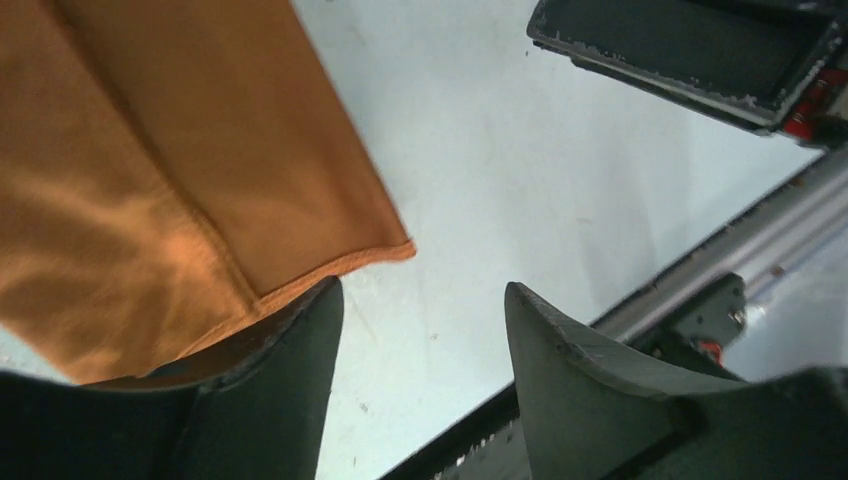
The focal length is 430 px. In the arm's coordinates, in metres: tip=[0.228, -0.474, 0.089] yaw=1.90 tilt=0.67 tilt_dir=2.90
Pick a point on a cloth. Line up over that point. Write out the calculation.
Cloth: at (192, 194)
Going straight down, the gripper lands at: (366, 235)
Offset right in the image ≈ -0.072 m
Offset up in the image ≈ 0.027 m
Image right, in the arm's axes = (cos(yaw), sin(yaw)) = (cos(1.90), sin(1.90)) = (-0.323, 0.946)
Image up, in the arm's axes = (-sin(yaw), cos(yaw)) = (-0.946, -0.323)
Move = offset right · image right + offset up · image up = -0.072 · (-0.323, 0.946) + 0.027 · (-0.946, -0.323) = (-0.002, -0.077) m
Goal = tip + move = (0.228, -0.474) + (-0.002, -0.077) = (0.226, -0.551) m
Length of the move = √((-0.002)² + (-0.077)²) = 0.077 m
Lined up before moving (within 0.02 m)? 0.077 ≥ 0.02, so no
